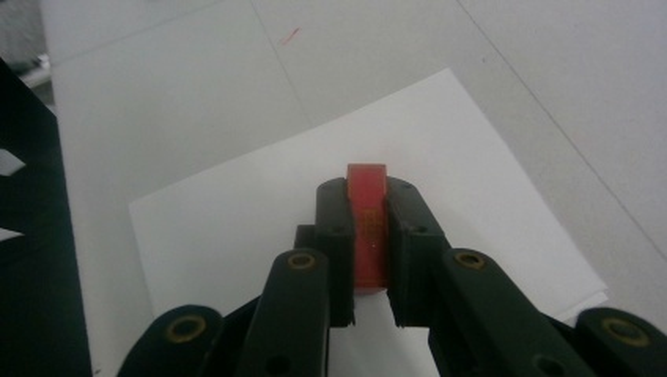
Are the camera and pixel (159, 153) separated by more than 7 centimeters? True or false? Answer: true
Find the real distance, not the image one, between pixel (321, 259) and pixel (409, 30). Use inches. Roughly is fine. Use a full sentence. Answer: The distance from pixel (321, 259) to pixel (409, 30) is 5 inches.
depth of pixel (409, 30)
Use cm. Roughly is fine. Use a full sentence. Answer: Pixel (409, 30) is at a depth of 16 centimeters.
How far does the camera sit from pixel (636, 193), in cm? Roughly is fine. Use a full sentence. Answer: In camera coordinates, pixel (636, 193) has a depth of 13 centimeters.
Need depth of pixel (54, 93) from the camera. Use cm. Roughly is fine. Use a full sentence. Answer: Pixel (54, 93) appears at a camera distance of 16 centimeters.
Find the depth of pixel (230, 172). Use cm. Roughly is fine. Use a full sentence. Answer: The distance from the camera to pixel (230, 172) is 14 centimeters.
